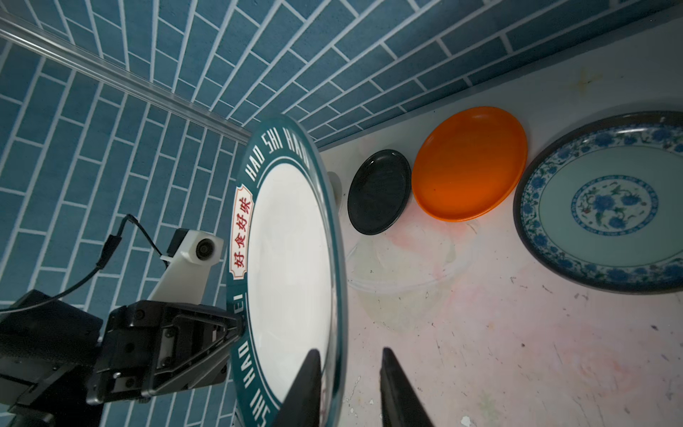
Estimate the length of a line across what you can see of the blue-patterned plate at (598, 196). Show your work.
Actual size ≈ 14.9 cm
Opposite edges: (598, 121), (598, 288)
Size in the image = 288 - 121 = 167 px
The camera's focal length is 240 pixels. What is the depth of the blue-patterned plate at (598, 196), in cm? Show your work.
Distance = focal length * actual size / size in the image = 240 * 14.9 / 167 = 21.4 cm
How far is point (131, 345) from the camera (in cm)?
17.8
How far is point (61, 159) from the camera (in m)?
0.486
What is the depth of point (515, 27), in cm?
28.5
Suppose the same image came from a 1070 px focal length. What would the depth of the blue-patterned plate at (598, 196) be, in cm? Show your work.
Distance = focal length * actual size / size in the image = 1070 * 14.9 / 167 = 95.5 cm
